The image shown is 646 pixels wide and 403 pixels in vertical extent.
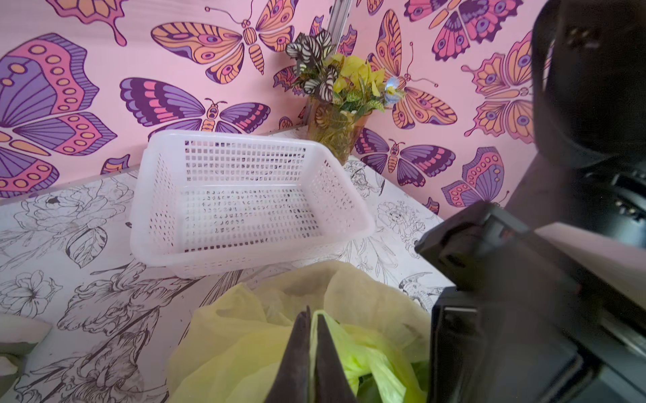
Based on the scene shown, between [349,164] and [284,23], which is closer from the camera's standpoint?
[284,23]

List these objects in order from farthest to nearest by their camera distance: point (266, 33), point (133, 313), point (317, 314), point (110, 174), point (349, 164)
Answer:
1. point (349, 164)
2. point (266, 33)
3. point (110, 174)
4. point (133, 313)
5. point (317, 314)

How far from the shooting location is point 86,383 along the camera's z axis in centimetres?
24.0

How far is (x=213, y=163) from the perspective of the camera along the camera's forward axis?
18.04 inches

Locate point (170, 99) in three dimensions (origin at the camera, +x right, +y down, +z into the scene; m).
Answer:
(-0.294, -0.192, 0.472)

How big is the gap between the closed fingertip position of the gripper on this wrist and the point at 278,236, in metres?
0.355

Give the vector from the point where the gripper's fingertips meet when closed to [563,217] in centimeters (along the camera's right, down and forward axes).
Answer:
(12.2, -4.1, 1.5)

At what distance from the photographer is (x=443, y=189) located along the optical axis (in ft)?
2.187

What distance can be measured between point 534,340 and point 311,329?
82 mm

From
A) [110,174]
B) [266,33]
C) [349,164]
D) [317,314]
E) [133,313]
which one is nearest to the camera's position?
[317,314]

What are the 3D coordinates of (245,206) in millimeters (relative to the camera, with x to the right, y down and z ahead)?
(-140, 17, 472)

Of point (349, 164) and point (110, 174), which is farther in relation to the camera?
point (349, 164)

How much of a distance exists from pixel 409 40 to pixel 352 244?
523mm

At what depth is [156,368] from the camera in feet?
0.867

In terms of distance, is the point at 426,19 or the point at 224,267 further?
the point at 426,19

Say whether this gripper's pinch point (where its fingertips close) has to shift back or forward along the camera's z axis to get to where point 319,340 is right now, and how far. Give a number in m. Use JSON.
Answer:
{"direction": "back", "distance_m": 0.020}

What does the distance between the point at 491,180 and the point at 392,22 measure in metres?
0.471

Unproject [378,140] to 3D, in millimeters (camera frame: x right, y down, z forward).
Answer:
(215, -174, 743)

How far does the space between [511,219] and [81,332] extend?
419 mm

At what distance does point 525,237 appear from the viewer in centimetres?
9.5

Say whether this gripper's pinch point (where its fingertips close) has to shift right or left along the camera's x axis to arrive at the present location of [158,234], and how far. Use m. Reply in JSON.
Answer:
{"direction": "left", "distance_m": 0.210}

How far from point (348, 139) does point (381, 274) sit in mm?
353

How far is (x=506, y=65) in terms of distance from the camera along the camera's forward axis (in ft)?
1.637

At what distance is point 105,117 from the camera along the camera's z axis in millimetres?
405

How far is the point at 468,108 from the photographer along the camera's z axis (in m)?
0.565

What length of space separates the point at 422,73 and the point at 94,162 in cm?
76.6

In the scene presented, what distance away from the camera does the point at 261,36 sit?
1.798 ft
